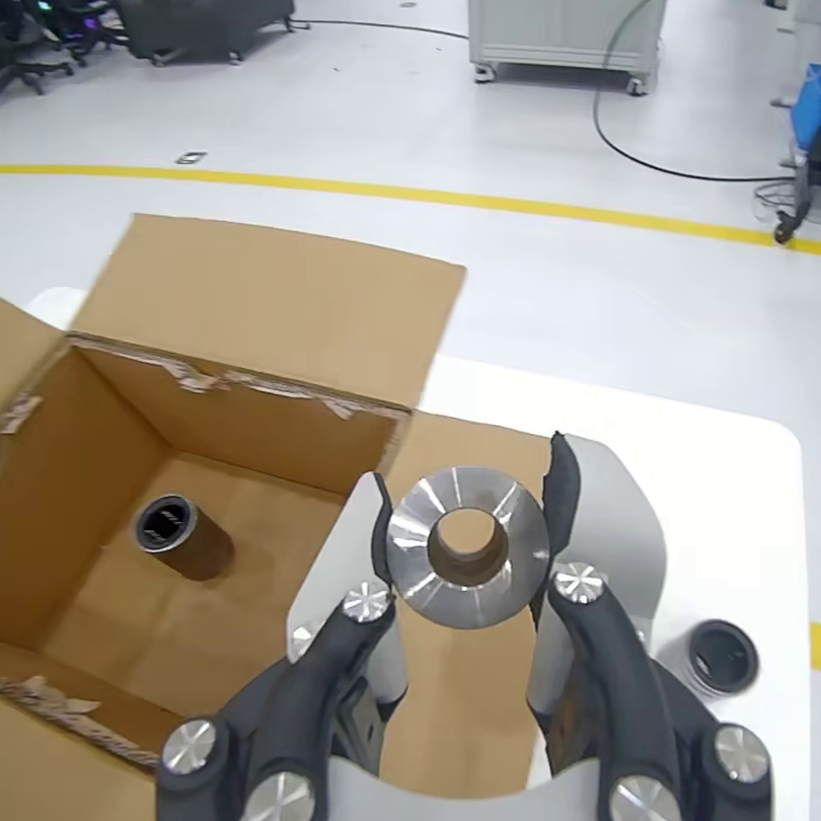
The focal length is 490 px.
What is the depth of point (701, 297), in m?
1.54
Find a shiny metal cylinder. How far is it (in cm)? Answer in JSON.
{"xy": [516, 549], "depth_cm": 10.4}
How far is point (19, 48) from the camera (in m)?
2.75
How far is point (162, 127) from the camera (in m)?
2.45
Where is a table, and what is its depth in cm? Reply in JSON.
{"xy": [713, 491], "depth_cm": 45.7}
